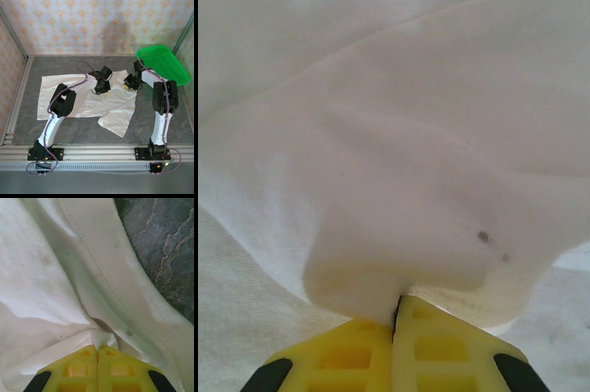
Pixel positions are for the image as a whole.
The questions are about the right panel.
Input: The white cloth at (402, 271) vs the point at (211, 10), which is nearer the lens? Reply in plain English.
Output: Should be the point at (211, 10).
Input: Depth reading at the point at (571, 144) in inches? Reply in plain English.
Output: Its depth is about 4.2 inches.
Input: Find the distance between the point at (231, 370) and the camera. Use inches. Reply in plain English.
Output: 3.3 inches.
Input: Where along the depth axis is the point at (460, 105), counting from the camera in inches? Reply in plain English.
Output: 3.6 inches.
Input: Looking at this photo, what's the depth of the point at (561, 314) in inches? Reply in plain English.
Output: Somewhere near 4.5 inches.
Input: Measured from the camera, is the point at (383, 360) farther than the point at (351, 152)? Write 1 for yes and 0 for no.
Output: 0
